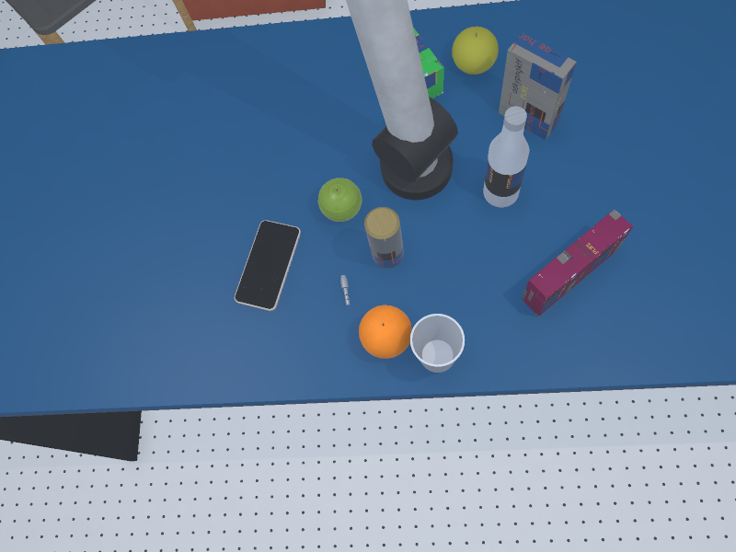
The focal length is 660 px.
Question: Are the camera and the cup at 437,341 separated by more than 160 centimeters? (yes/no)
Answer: no

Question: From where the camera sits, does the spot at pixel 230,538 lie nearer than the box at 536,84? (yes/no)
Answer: no

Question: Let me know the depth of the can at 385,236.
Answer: roughly 98 centimeters

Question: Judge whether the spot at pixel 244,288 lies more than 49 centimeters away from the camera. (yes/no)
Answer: yes

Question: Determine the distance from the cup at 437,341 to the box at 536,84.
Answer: roughly 43 centimeters

